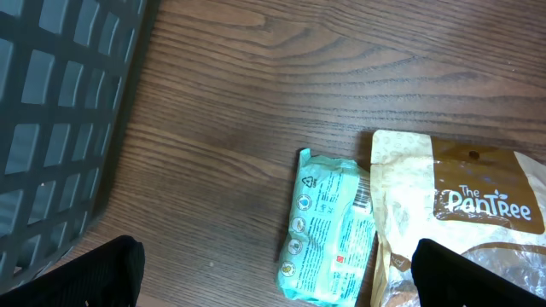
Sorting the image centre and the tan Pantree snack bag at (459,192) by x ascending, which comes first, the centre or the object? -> the centre
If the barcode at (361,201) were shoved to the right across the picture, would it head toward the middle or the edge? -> the edge
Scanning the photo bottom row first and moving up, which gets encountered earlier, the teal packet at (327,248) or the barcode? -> the teal packet
